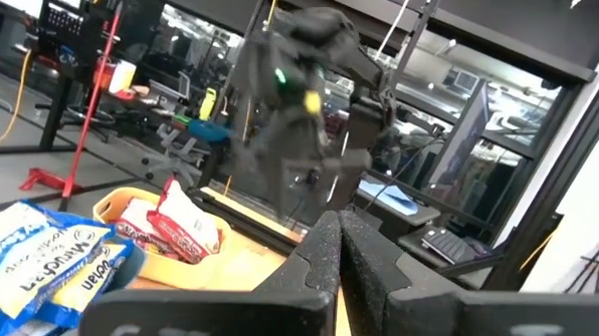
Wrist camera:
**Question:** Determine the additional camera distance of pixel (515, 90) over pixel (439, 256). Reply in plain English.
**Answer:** Looks like 2.270 m.

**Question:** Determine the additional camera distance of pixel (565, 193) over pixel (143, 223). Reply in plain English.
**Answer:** Looks like 0.144 m.

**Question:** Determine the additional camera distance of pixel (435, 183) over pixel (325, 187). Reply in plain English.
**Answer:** Looks like 0.710 m.

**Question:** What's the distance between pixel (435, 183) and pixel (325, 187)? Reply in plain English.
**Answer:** About 0.839 m, straight-line.

